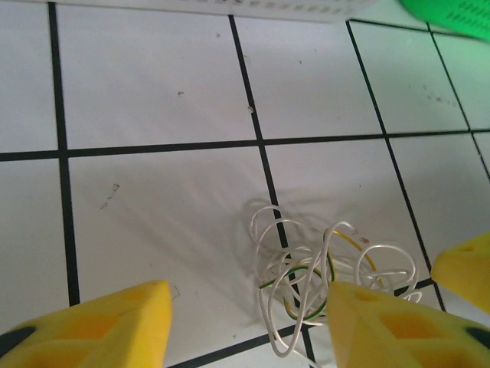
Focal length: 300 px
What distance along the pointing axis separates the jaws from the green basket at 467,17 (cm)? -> I'd say 22.9 cm.
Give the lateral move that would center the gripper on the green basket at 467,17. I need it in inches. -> Looks like 7.5 in right.
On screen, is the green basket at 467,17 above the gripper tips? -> Yes.
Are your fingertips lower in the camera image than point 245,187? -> Yes.
